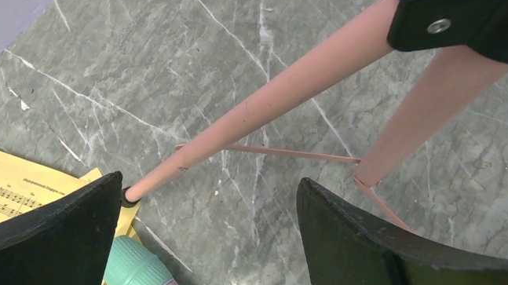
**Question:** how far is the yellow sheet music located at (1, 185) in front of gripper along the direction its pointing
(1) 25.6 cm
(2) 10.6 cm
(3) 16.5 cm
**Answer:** (2)

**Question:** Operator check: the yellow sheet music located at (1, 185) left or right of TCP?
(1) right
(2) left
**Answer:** (2)

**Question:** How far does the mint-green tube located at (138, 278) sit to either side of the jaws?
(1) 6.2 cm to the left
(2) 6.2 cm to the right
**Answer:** (1)

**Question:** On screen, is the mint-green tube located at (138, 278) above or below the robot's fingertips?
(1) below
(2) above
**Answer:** (1)

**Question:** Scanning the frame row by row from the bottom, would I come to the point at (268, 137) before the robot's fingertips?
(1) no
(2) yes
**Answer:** (1)

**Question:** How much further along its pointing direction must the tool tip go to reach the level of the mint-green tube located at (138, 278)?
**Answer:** 0.7 cm

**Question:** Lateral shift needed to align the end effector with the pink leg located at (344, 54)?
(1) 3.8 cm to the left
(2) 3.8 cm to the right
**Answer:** (2)

